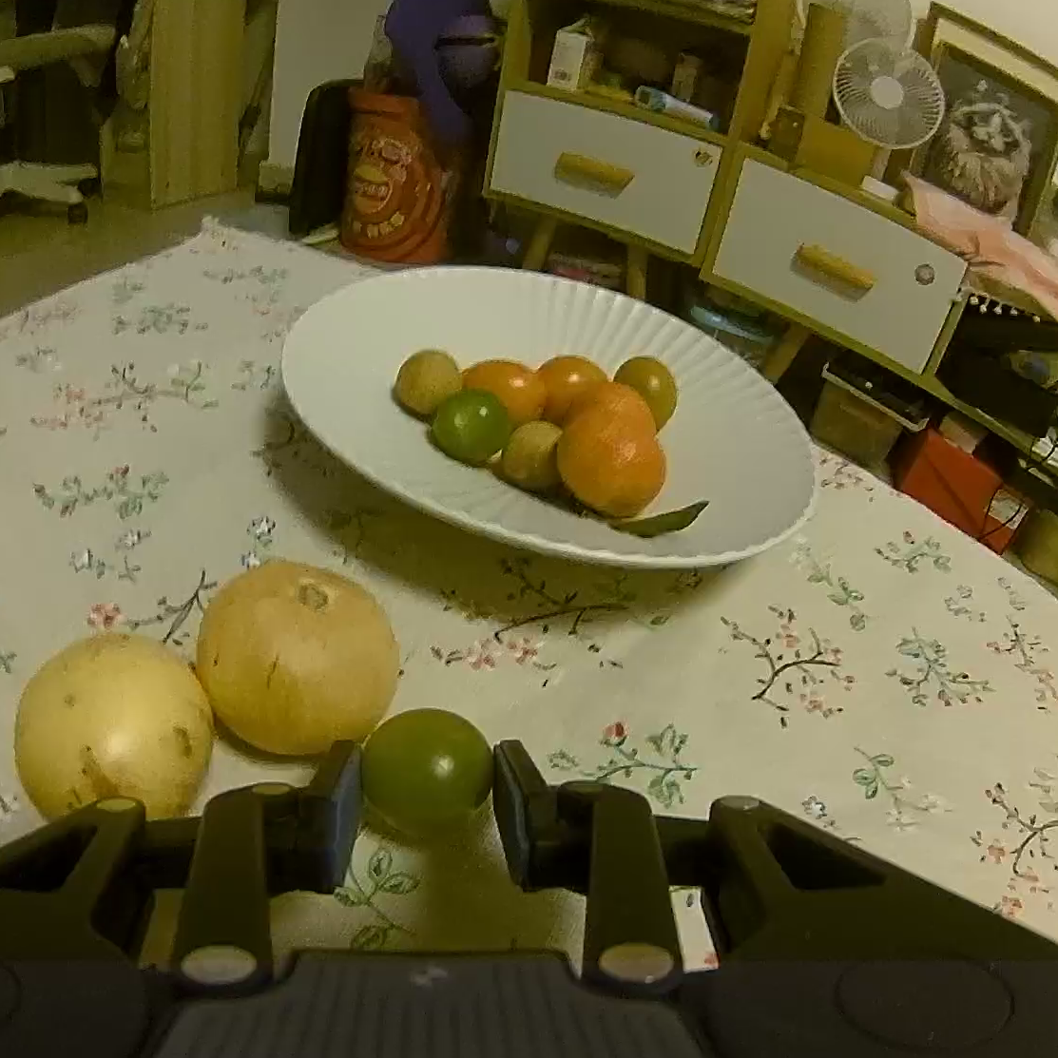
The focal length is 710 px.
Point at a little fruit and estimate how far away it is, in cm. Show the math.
Pixel: (429, 376)
Edges: (400, 404), (451, 358)
Apparent size = sqrt((451 - 400)**2 + (404 - 358)**2) = 69 px
Real size ~ 2.7 cm
Depth = focal length * real size / apparent size = 710 * 2.7 / 69 = 27.8 cm
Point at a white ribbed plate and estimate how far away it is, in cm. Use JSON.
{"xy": [735, 445], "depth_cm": 27.2}
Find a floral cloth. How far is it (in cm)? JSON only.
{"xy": [80, 466], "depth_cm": 25.2}
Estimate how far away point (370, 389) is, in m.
0.270
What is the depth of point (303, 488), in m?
0.257
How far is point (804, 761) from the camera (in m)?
0.192
